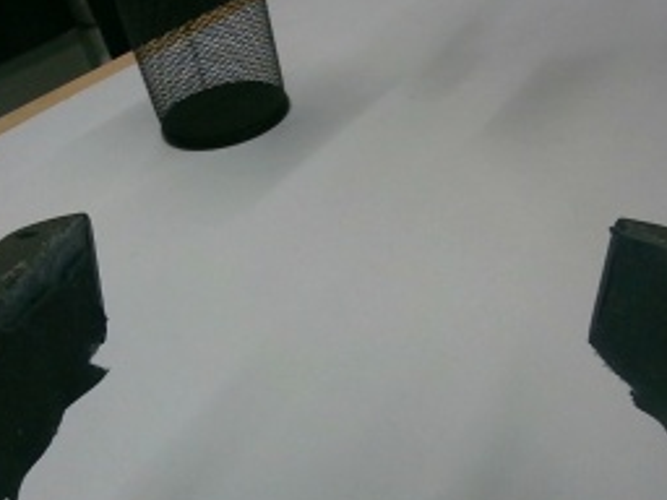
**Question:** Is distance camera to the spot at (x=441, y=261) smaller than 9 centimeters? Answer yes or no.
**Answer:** No

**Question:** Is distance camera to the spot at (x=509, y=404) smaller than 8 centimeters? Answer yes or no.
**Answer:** No

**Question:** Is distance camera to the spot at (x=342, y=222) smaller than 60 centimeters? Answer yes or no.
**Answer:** Yes

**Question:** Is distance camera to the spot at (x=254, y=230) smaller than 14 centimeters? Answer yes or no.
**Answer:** No

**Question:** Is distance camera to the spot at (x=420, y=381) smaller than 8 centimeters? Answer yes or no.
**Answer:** No

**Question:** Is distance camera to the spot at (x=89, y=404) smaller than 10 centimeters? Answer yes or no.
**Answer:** No

